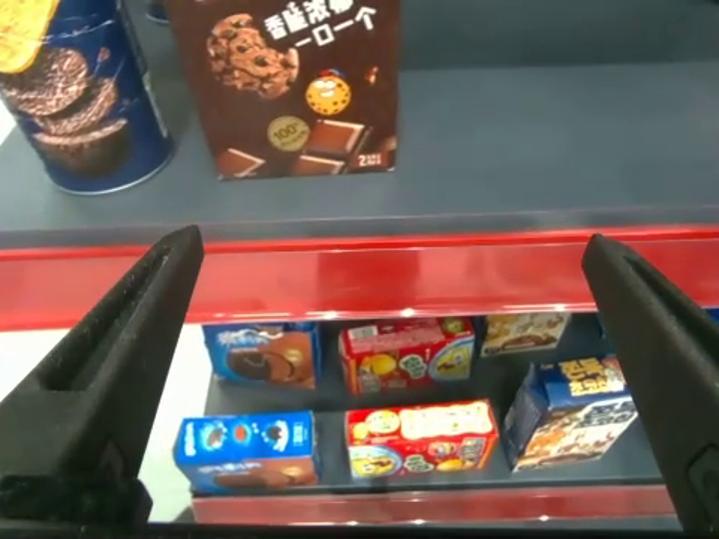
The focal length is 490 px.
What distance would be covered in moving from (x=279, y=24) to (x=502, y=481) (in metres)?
0.497

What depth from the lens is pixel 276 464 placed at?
47.9 cm

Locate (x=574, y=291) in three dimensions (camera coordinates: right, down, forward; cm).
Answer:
(9.8, 1.0, 22.7)

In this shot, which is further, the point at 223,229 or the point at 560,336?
the point at 560,336

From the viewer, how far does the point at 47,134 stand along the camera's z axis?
0.208 metres

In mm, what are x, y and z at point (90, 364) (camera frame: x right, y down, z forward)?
(-46, 16, 83)

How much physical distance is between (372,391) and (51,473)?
53.9 cm

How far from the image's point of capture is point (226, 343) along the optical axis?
0.551m

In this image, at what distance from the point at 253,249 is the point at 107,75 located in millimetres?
92

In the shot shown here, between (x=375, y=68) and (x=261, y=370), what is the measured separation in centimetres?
44.8

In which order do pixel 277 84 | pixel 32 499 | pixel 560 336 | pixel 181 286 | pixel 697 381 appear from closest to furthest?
1. pixel 32 499
2. pixel 697 381
3. pixel 181 286
4. pixel 277 84
5. pixel 560 336

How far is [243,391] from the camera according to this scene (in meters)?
0.586

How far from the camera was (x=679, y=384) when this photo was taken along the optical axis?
0.294 ft

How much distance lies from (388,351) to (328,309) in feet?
1.058

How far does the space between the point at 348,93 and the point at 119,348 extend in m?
0.151

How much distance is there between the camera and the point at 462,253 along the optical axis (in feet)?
0.704

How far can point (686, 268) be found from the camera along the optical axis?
222 millimetres

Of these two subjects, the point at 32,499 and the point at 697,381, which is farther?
the point at 697,381

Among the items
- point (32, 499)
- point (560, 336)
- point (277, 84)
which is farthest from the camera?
point (560, 336)

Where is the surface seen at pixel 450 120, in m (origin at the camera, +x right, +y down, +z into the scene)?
(0.051, -0.084, 0.280)

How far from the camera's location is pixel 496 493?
0.521 m

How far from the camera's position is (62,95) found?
19.7 cm

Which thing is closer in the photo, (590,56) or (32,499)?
(32,499)
